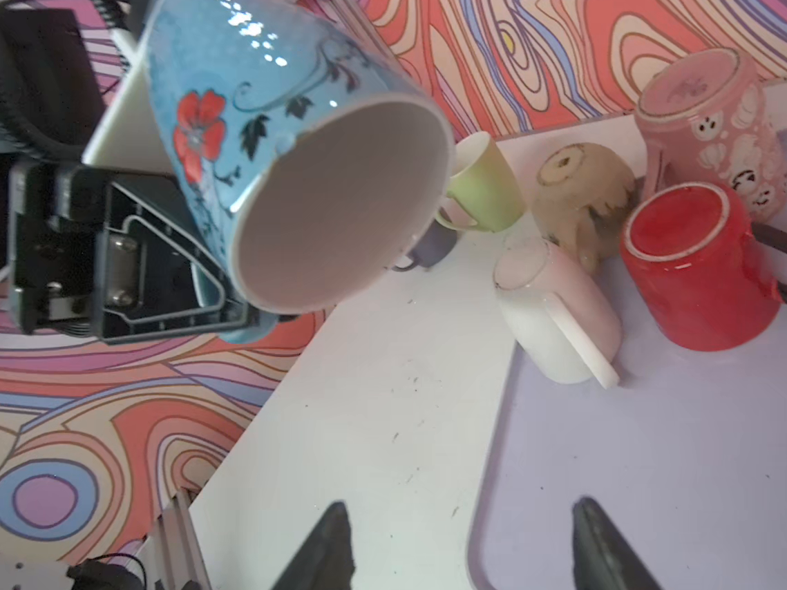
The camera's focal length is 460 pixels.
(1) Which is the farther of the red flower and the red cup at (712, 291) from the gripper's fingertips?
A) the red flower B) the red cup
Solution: B) the red cup
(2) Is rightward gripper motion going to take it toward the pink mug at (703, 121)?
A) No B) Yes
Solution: B) Yes
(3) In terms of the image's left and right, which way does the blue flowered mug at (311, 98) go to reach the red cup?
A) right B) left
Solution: A) right
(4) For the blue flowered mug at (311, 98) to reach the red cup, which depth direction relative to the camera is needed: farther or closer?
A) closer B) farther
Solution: B) farther
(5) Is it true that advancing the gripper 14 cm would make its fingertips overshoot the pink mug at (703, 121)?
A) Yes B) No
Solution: B) No
